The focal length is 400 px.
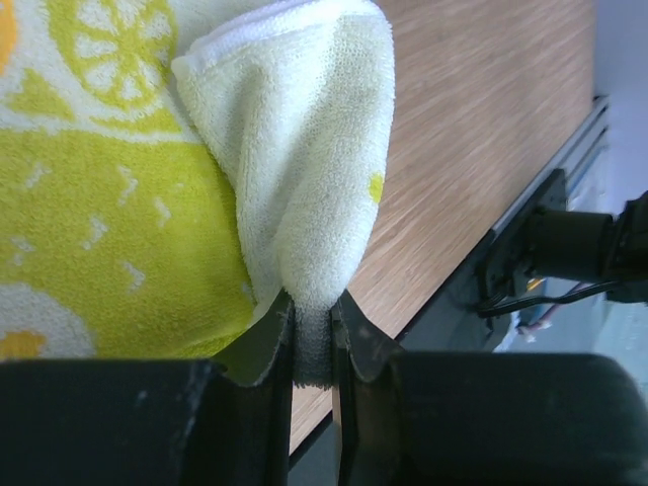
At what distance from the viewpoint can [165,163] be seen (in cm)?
12.5

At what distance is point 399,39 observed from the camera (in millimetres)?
215

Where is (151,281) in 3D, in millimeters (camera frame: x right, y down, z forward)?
(-55, 12, 127)

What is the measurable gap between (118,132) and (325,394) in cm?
15.9

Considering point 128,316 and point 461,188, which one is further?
point 461,188

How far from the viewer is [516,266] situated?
1.138 ft

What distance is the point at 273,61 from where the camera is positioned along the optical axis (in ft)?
0.393

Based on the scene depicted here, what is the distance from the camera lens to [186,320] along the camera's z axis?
134 mm

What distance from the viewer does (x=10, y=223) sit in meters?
0.099

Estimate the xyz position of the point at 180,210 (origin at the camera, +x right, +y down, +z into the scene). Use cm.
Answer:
(-4.7, -1.2, 13.0)

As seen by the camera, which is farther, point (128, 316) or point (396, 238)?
point (396, 238)

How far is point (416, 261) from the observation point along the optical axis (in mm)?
255

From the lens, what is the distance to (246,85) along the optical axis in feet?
0.402

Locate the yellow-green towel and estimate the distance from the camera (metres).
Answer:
[120, 203], 0.117 metres

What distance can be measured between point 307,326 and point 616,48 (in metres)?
0.595

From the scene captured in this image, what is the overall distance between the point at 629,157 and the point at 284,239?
2.030 feet

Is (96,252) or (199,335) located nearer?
(96,252)

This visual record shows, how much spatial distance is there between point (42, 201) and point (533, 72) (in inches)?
15.13
